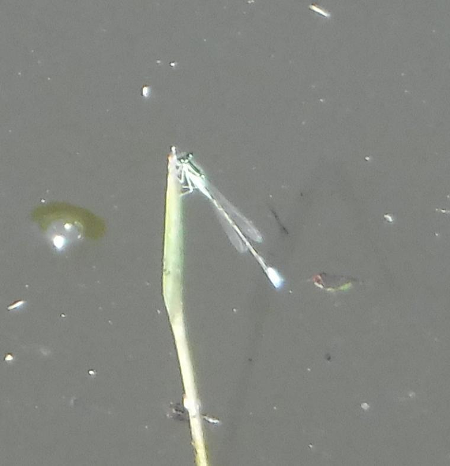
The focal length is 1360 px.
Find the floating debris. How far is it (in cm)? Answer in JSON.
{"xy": [69, 219], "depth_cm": 22.5}
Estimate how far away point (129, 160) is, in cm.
22.4
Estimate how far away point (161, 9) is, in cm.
22.3
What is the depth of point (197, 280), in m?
0.225
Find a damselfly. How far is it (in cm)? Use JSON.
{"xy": [225, 213], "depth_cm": 22.4}
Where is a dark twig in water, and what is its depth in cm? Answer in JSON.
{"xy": [279, 221], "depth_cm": 22.5}
